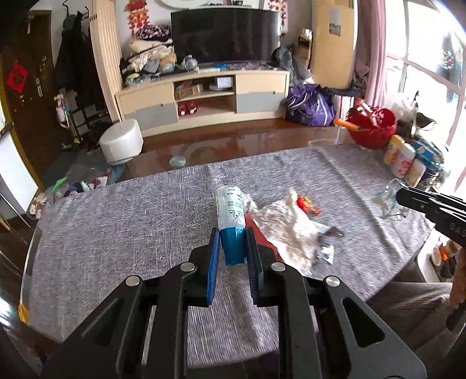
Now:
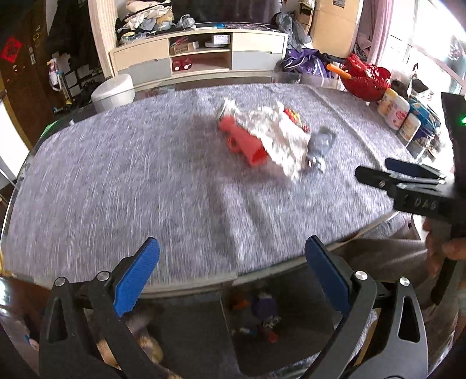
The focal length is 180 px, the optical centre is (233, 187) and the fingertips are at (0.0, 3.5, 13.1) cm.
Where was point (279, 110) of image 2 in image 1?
[292, 203]
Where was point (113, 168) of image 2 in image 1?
[139, 262]
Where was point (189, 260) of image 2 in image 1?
[221, 347]
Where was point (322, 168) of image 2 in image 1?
[330, 260]
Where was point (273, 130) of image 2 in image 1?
[287, 233]
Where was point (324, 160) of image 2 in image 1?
[332, 248]
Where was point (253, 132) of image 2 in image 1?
[269, 239]
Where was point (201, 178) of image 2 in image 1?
[224, 280]
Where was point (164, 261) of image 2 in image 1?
[201, 349]
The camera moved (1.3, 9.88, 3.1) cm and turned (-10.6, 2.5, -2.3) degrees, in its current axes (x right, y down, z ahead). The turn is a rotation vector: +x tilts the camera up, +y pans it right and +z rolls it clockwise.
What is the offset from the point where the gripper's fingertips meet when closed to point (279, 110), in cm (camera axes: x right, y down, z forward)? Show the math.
Match in image 1: (292, 203)
Lens distortion: too large to triangulate
Depth by eye ≈ 25.5 cm
Right of the camera ≈ 7.2 cm
Down from the camera ≈ -12.0 cm
From the fingertips = (right, down, depth) - fingertips = (7.2, -12.0, 25.5) - (0.0, 3.5, 13.1) = (7.2, -15.5, 12.4) cm
Between the fingers? no
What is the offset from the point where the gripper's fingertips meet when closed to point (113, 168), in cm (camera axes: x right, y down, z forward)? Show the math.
Match in image 1: (139, 262)
Lens distortion: too large to triangulate
Depth by eye ≈ 23.0 cm
Right of the camera ≈ -18.5 cm
Down from the camera ≈ -2.9 cm
From the fingertips = (right, down, depth) - fingertips = (-18.5, -2.9, 23.0) - (0.0, 3.5, 13.1) = (-18.5, -6.4, 9.9) cm
Between the fingers? no
